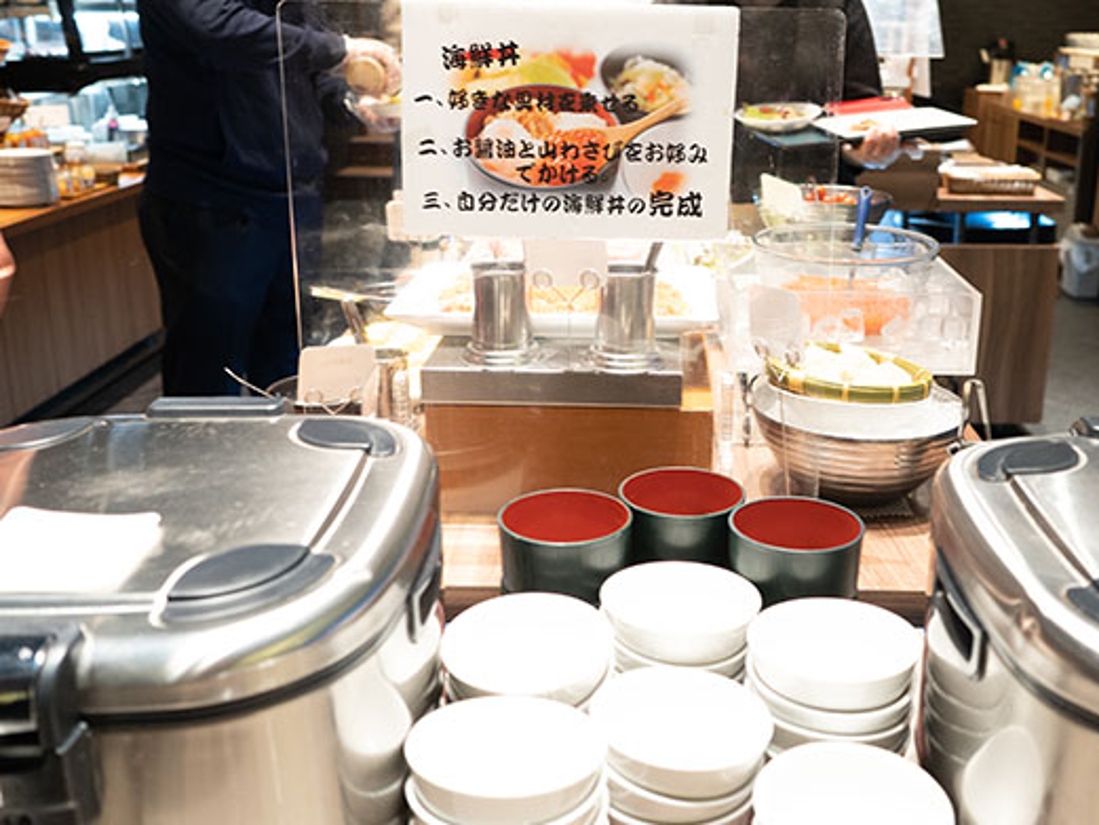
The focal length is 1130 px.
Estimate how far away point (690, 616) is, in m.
1.00
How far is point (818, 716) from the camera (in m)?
0.89
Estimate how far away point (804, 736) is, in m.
0.90
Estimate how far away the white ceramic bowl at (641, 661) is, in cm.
96.8
